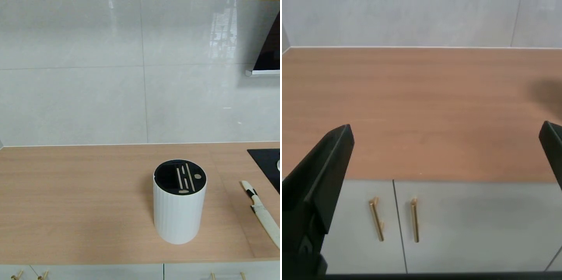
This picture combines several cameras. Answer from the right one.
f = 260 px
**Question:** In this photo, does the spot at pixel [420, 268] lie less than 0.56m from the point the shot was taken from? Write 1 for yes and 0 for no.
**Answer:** 0

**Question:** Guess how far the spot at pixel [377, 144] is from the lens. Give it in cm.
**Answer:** ~49.4cm

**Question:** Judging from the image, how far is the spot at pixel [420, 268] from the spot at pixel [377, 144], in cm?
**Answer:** ~47.7cm

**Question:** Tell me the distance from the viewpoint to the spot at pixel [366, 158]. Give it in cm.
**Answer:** ~46.3cm

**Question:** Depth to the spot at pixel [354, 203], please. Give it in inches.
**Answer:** ~20.4in

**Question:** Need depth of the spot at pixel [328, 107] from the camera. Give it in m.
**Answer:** ~0.601m

